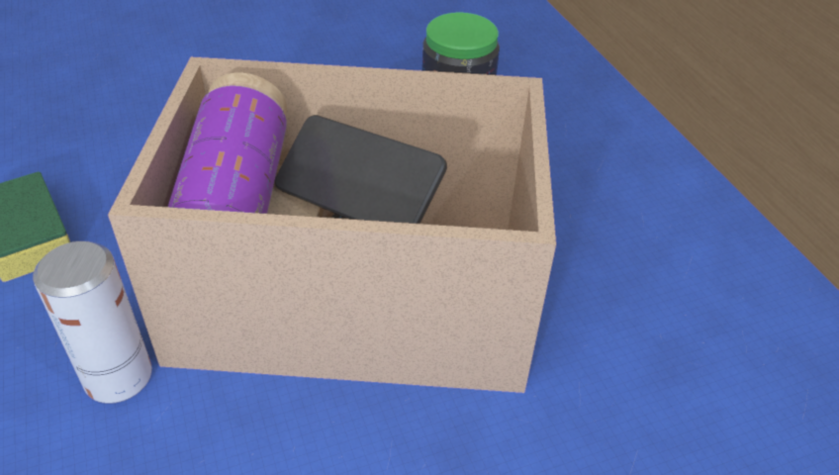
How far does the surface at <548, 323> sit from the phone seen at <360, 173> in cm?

Around 21.9 centimeters

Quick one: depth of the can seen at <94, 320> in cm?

Around 54.3 centimeters

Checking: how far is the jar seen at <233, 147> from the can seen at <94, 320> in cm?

Around 15.6 centimeters

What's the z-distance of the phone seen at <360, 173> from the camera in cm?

Around 60.0 centimeters

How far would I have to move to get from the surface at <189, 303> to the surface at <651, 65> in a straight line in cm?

Around 245.6 centimeters

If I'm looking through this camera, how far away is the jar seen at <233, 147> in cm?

Around 56.9 centimeters

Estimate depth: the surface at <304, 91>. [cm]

Around 66.8 centimeters

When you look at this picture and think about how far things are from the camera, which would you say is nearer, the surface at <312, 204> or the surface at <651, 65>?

The surface at <312, 204>

